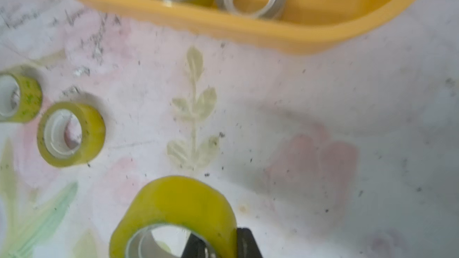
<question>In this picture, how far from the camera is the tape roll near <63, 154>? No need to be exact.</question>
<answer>18 cm.</answer>
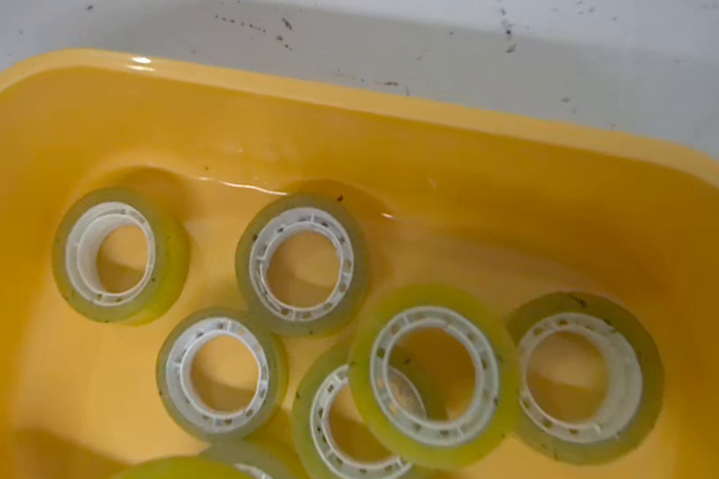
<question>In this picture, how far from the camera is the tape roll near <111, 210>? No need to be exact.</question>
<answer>23 cm.</answer>
